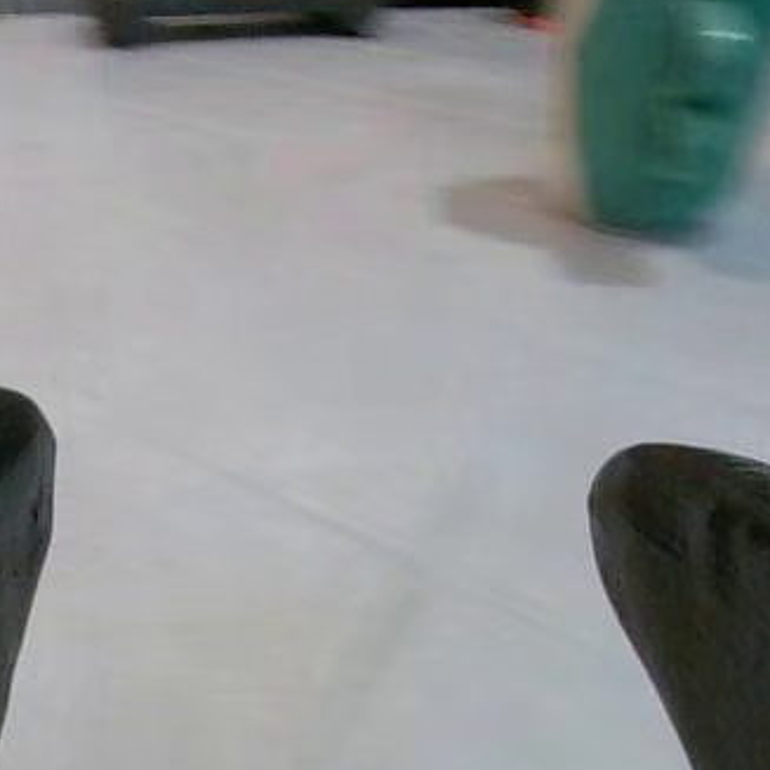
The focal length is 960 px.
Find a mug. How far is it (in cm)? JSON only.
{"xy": [676, 71], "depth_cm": 30.2}
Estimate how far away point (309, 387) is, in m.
0.257
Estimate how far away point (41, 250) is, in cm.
33.3
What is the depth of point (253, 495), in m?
0.217
